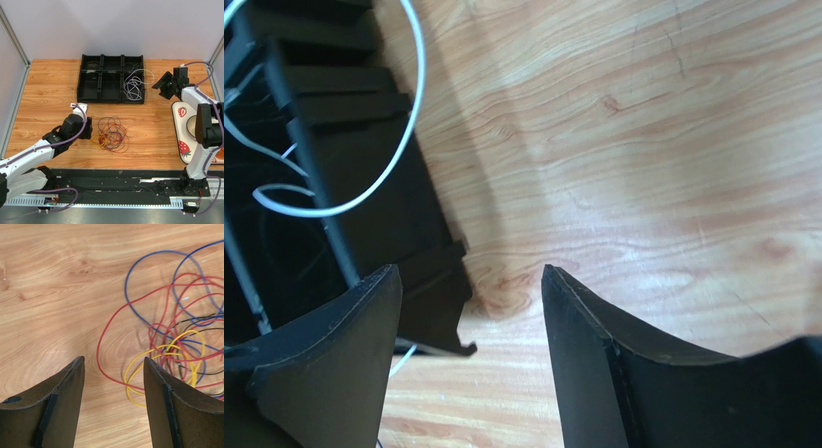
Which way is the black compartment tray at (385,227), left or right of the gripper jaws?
left
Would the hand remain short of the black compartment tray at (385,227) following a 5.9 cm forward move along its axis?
No
